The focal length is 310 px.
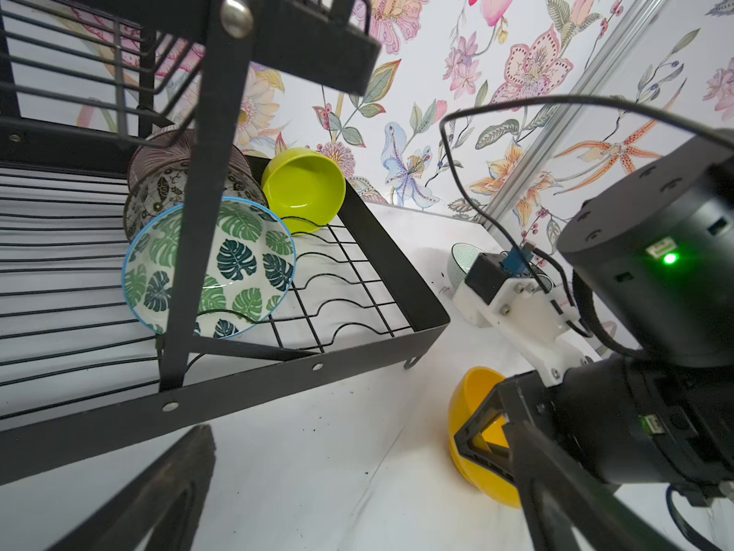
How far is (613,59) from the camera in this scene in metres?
0.615

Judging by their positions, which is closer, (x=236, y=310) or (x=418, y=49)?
(x=236, y=310)

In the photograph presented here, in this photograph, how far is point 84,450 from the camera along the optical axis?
17.9 cm

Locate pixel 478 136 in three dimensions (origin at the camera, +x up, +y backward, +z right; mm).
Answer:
(286, -674, 243)

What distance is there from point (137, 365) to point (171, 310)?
0.138 meters

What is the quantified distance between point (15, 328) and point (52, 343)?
0.026 metres

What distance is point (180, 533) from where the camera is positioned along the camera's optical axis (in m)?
0.081

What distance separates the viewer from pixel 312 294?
1.117ft

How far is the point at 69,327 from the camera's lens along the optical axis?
22.8 cm

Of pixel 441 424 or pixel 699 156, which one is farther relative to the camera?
pixel 441 424

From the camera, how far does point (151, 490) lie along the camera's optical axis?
0.226 ft

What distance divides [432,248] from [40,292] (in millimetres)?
521

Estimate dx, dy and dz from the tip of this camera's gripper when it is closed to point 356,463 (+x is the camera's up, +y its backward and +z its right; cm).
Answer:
(-9.6, -16.4, -0.7)

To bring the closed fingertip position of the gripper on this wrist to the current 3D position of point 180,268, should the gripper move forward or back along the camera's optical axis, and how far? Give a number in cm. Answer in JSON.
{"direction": "forward", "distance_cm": 2.9}

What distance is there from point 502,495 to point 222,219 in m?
0.314

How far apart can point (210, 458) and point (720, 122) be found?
800mm

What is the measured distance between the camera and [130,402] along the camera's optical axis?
0.166m

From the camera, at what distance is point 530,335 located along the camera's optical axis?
206mm

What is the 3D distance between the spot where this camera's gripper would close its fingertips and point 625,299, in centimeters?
11.5

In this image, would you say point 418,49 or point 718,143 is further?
point 418,49

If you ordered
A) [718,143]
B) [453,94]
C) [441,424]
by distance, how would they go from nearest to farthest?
[718,143] → [441,424] → [453,94]

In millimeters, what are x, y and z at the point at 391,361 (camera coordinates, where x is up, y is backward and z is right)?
(-79, -310, 24)

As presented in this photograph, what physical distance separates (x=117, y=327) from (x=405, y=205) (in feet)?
1.921

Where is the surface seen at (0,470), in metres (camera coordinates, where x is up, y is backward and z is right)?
(-0.093, -0.157, -0.188)

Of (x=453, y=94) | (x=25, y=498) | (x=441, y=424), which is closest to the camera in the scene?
(x=25, y=498)

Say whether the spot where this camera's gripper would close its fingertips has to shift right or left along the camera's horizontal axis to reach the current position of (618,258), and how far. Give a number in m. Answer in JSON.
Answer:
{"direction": "right", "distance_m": 0.095}

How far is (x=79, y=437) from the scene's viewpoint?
16.7cm
